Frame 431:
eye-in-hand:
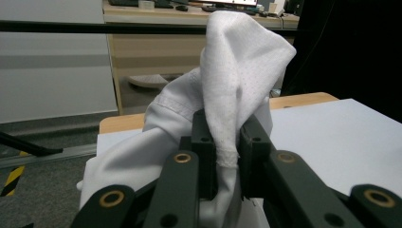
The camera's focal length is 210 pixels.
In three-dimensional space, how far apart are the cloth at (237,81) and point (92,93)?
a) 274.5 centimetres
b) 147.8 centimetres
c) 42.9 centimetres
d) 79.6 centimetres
b)
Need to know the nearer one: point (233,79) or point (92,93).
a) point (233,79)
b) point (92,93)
a)
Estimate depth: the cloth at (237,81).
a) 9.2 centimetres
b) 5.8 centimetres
a)
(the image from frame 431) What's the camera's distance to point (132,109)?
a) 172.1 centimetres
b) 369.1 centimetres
a)
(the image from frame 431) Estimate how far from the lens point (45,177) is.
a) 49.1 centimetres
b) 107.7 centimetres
b)
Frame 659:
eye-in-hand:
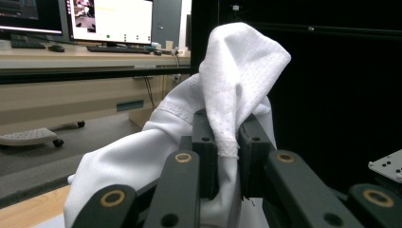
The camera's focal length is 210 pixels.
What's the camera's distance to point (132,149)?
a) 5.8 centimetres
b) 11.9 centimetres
b)
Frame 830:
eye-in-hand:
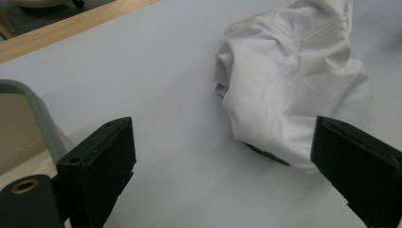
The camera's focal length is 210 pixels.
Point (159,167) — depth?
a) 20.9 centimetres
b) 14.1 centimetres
a)
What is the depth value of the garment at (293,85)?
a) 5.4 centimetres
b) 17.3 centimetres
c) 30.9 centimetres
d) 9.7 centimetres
b)
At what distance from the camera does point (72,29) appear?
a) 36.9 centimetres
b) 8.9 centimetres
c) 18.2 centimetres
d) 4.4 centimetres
a)
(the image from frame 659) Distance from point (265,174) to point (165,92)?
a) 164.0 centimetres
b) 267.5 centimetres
a)
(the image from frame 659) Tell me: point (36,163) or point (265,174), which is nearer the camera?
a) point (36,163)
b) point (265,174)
b)
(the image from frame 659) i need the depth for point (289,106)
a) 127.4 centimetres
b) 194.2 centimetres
a)
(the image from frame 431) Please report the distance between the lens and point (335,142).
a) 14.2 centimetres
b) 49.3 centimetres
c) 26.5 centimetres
b)
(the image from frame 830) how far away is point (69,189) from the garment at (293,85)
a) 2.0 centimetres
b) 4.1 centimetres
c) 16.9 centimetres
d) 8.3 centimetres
c)
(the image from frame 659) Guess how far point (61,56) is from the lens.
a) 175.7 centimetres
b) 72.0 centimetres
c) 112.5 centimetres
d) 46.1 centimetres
c)
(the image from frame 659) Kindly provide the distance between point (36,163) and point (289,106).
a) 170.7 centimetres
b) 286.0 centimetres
a)
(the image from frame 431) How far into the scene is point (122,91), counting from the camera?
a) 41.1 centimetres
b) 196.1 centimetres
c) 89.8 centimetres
b)
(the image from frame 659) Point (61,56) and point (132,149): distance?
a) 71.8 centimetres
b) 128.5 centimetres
b)
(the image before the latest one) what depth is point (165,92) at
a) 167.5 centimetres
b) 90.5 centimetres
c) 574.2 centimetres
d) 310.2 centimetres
a)
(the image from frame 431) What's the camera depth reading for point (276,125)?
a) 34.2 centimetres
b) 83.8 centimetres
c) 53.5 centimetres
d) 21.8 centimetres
c)
